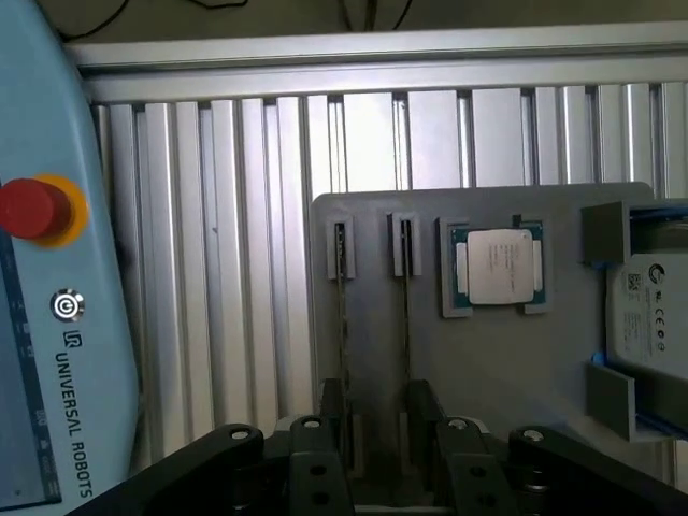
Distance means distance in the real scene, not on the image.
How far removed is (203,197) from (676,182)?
0.970ft

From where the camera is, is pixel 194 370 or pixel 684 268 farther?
pixel 194 370

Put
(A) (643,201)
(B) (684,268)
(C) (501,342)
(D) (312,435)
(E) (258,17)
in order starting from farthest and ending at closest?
(E) (258,17)
(C) (501,342)
(A) (643,201)
(B) (684,268)
(D) (312,435)

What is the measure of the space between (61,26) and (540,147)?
130.7 cm

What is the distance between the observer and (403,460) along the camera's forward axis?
241 millimetres

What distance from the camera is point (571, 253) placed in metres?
0.25

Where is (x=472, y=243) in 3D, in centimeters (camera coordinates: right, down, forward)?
(7.3, -1.1, 23.8)

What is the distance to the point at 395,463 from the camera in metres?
0.25

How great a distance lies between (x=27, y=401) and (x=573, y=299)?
313 millimetres

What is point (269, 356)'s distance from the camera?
26.0 centimetres

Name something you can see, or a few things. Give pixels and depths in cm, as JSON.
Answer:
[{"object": "grey fixture", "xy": [506, 375], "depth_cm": 25.2}, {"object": "ram", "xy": [341, 321], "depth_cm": 24.9}]

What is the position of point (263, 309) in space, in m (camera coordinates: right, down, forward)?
(-0.049, 0.028, 0.260)

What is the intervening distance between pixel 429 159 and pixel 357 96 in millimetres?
59

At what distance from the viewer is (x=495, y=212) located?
0.25 meters

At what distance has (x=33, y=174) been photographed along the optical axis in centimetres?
21.3

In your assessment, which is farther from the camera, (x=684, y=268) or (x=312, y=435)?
(x=684, y=268)

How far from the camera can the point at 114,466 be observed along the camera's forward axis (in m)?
0.23

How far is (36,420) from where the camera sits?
0.23 meters
